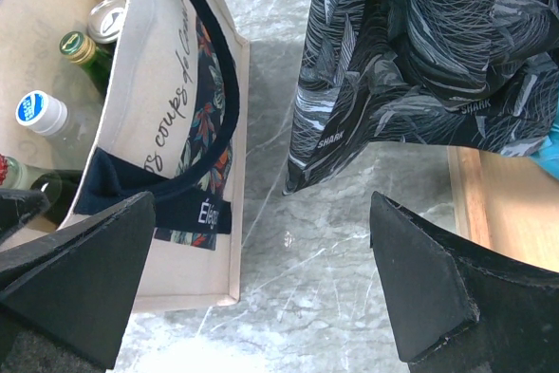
Considering only the image's vertical axis, the way the bag at (172, 134) lies from the dark bottle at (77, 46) is down.
For the white cap at (41, 112) to get to the bag at (172, 134), it must be dragged across the image to the right.
Left/right direction to push the bag at (172, 134) to the dark bottle: left.
